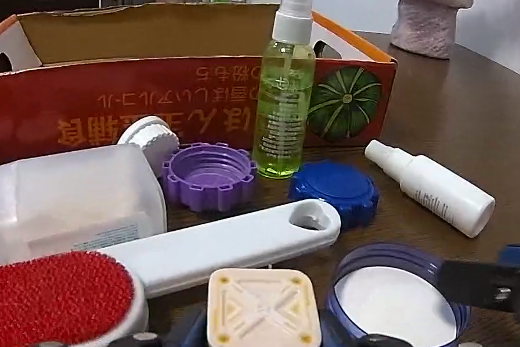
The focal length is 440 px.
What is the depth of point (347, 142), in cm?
32.8
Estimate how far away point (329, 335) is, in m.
0.124
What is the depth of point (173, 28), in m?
0.451
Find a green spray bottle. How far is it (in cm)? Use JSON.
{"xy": [288, 63], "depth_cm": 24.1}
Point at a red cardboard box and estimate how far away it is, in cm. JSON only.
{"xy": [47, 81], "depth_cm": 24.0}
